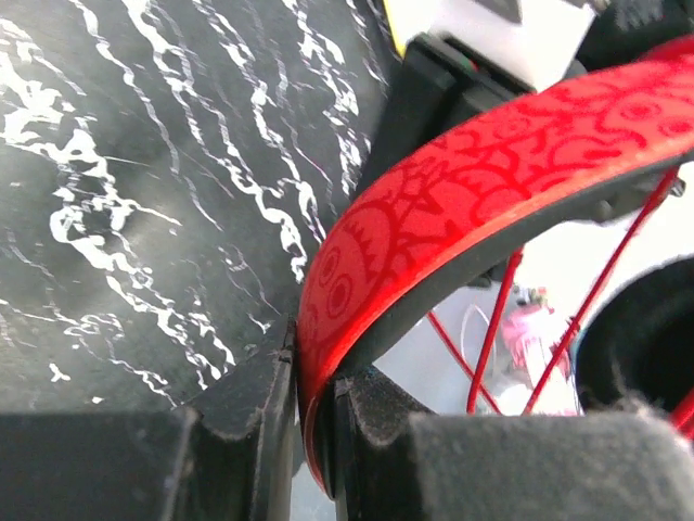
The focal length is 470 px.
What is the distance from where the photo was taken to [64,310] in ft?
0.984

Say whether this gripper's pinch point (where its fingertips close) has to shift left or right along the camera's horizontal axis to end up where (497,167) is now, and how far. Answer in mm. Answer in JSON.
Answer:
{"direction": "right", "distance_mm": 38}

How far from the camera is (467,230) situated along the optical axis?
0.080m

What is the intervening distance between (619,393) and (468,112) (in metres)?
0.113

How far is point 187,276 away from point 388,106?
23.5 cm

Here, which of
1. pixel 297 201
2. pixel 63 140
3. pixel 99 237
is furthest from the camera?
pixel 297 201

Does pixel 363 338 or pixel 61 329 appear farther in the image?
pixel 61 329

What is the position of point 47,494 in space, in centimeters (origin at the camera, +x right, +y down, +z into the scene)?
(-1.9, 1.5, 2.9)

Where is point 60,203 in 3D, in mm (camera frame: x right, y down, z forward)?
(-187, -37, 293)

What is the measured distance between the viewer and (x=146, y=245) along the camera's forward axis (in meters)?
0.341

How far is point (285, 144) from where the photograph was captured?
1.437 ft

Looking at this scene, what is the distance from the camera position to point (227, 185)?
39.1 cm

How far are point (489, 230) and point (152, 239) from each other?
0.314m

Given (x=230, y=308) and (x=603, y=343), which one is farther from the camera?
(x=230, y=308)

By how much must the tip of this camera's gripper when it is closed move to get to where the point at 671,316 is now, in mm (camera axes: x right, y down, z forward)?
(117, -1, 9)

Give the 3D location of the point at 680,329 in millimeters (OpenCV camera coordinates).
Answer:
(108, 22, 156)

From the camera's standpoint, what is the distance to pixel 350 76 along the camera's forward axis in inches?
19.67

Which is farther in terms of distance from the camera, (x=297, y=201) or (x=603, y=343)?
(x=297, y=201)

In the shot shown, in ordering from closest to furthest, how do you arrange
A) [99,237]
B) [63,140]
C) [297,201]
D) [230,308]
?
1. [63,140]
2. [99,237]
3. [230,308]
4. [297,201]

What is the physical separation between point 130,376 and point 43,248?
0.112 m

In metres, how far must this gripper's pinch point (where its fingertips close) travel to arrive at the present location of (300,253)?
0.318

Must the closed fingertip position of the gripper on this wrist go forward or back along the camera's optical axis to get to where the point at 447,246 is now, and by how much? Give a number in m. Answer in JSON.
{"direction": "back", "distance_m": 0.068}

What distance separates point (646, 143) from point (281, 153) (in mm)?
383

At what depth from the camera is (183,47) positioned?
352mm

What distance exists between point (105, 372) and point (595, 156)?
1.115ft

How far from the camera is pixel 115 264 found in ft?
1.063

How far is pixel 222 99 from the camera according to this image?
0.382 m
